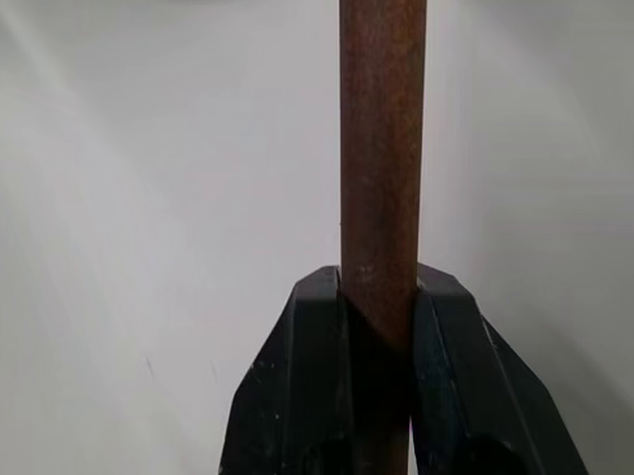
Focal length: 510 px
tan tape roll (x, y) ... No tan tape roll in this image
measured distance the point at column 139, row 352 to the rod at column 381, row 118 (cm) ... 12.9
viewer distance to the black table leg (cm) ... Not in view
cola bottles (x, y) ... Not in the image
